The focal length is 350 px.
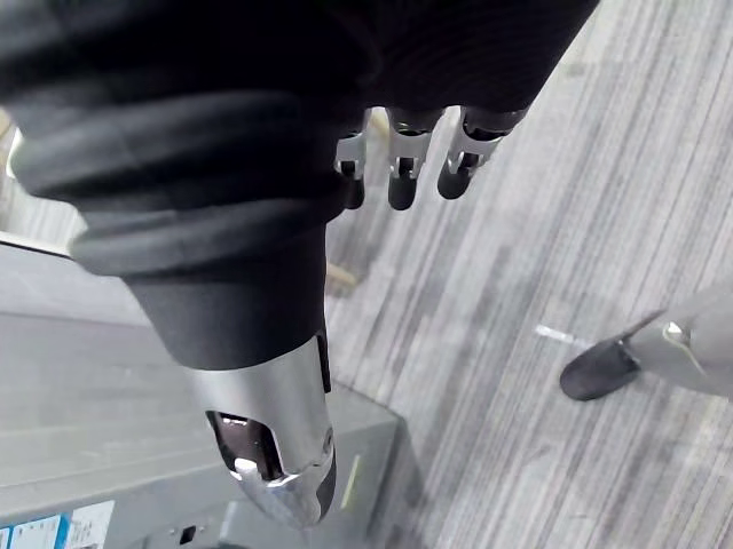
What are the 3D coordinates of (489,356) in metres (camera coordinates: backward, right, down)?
(-0.627, 0.242, 0.126)

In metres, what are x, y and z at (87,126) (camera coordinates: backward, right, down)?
(-0.041, -0.032, -0.019)

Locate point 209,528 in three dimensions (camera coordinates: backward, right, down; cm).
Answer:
(-37.3, -16.0, 26.3)

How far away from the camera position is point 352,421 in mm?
627

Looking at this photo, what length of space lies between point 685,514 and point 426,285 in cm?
51.4

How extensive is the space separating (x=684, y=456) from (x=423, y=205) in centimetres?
59.4

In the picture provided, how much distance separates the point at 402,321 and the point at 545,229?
320 millimetres

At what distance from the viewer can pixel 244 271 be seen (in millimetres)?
50

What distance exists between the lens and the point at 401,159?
0.163 m

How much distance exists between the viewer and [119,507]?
0.974ft

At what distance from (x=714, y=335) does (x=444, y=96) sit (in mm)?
278

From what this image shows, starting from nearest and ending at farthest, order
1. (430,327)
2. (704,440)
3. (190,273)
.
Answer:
(190,273) < (704,440) < (430,327)

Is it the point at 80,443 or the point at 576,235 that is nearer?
the point at 80,443

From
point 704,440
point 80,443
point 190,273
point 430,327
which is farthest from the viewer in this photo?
point 430,327

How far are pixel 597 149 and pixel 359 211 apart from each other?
0.487 meters

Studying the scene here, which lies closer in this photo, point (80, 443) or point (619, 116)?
point (80, 443)

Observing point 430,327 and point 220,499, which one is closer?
point 220,499

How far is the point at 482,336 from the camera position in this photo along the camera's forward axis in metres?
0.638

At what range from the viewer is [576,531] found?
1.724ft

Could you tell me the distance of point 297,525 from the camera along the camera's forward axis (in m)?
0.077

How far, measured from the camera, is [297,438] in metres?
0.066

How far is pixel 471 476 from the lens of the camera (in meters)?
0.609

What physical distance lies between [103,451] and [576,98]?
2.824 feet
